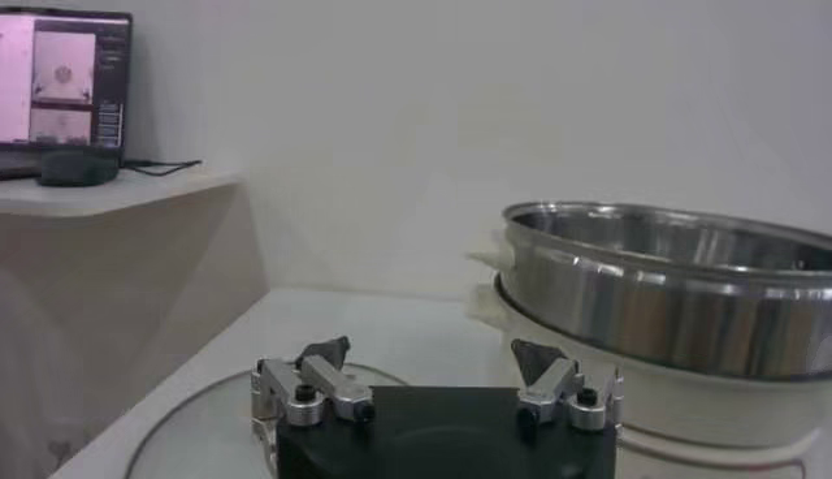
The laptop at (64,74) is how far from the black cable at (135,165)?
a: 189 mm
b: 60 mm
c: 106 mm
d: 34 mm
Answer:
a
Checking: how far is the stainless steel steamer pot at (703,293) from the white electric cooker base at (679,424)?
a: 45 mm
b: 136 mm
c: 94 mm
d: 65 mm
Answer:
c
